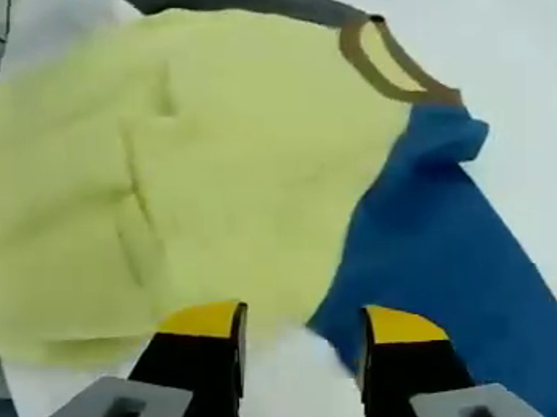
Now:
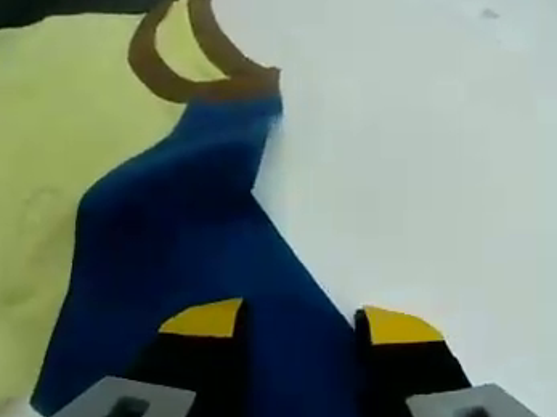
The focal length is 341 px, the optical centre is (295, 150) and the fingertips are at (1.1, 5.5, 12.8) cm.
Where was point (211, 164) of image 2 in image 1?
[444, 154]
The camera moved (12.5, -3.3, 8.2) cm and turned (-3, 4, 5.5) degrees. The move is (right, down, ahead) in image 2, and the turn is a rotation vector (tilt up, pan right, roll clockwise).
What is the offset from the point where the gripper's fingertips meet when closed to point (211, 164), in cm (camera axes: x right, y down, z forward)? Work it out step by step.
Match in image 1: (444, 154)
Lens distortion: too large to triangulate
Depth ~ 13.5 cm
Right of the camera = (x - centre x) * depth / focal length = (211 - 295) * 13.5 / 341 = -3.3 cm
Down from the camera = (y - centre y) * depth / focal length = (164 - 150) * 13.5 / 341 = 0.6 cm
From the fingertips = (right, down, depth) - fingertips = (-3.3, 0.6, 13.5) - (1.1, 5.5, 12.8) = (-4.4, -4.9, 0.7) cm
Is that point where the fingertips would close? no
